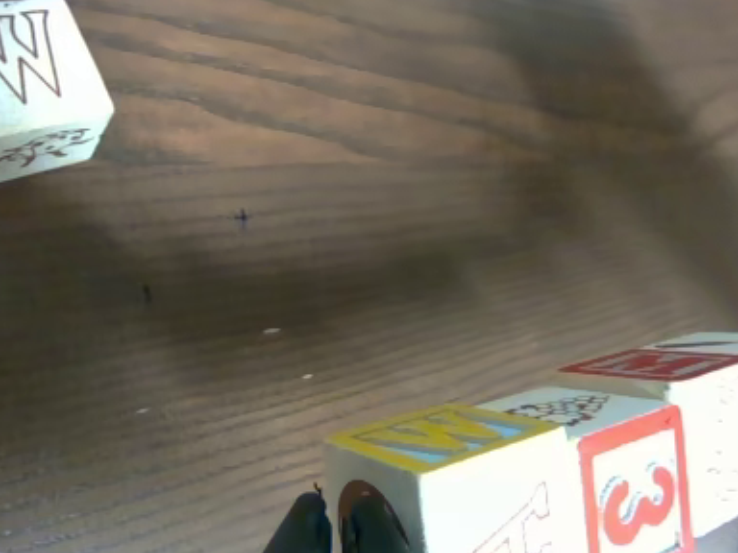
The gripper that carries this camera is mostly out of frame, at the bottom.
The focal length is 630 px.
Query: How far forward is the white block at (10, 77), measured from the fingertips along where the gripper points? A rough figure will do.
Result: 7 cm
Query: Where's the white block at (10, 77) relative to the claw, left or right?
Result: left
Query: Up or down, going by the wrist camera, to point the end effector at the white block at (10, 77)?
Result: up
